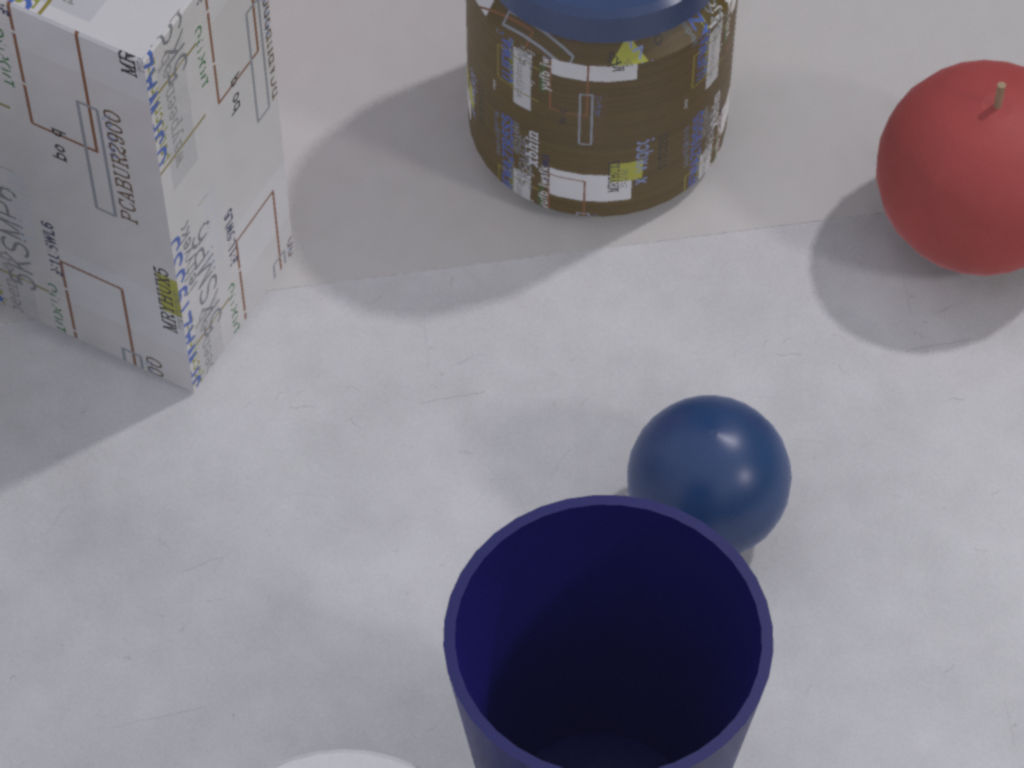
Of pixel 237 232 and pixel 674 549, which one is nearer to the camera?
pixel 674 549

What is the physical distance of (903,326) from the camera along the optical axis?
1.003m

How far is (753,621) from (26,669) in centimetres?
23.5

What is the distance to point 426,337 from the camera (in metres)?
1.001

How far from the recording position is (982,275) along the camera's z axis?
99.8 cm

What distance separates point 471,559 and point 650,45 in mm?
202

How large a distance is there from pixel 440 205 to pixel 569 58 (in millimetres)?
92

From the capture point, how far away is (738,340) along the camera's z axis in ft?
3.282

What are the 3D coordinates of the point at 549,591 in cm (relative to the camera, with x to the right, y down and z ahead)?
(1.0, 5.6, 86.2)

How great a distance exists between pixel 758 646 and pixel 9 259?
0.292 metres

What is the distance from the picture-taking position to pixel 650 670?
0.890 metres

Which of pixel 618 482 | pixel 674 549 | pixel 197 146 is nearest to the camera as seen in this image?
pixel 674 549

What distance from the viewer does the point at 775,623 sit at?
944 mm

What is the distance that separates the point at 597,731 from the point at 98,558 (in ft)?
0.529

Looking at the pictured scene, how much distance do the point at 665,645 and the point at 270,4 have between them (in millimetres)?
308

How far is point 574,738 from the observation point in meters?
0.919

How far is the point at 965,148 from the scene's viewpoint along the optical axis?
96.7 cm

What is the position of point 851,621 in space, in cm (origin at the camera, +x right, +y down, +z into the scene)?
(10.1, 7.1, 94.5)

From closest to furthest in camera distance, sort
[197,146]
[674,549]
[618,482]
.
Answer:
[674,549]
[197,146]
[618,482]

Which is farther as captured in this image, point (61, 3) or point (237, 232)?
point (237, 232)

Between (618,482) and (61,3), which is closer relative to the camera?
(61,3)

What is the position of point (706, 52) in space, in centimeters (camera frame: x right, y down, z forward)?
(5.9, -10.1, 97.2)

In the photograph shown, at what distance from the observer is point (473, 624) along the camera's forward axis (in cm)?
83.8
